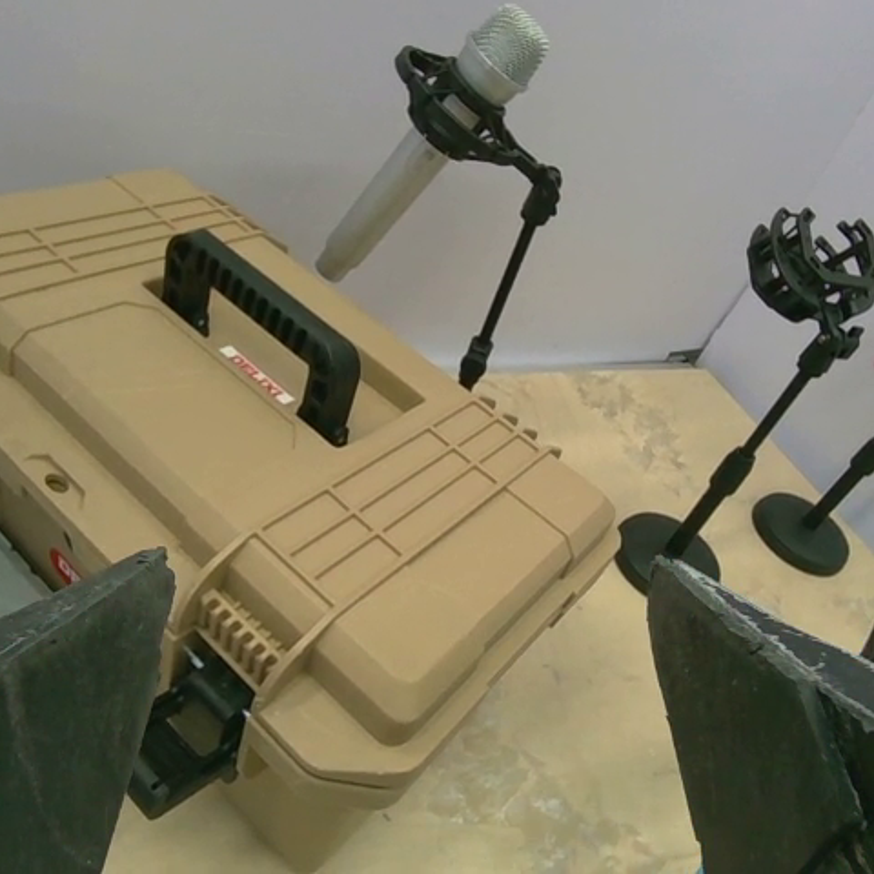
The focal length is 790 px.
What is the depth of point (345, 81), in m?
0.62
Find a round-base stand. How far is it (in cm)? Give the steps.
Position in the image: (813, 547)
Edges: (759, 501), (842, 569)
Size in the image = √((842 − 759)² + (569 − 501)²) = 107 px
True size ≈ 10.8 cm
Distance = focal length × true size / size in the image = 790 × 10.8 / 107 = 79.7 cm
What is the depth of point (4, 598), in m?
0.47
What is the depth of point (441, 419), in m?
0.46
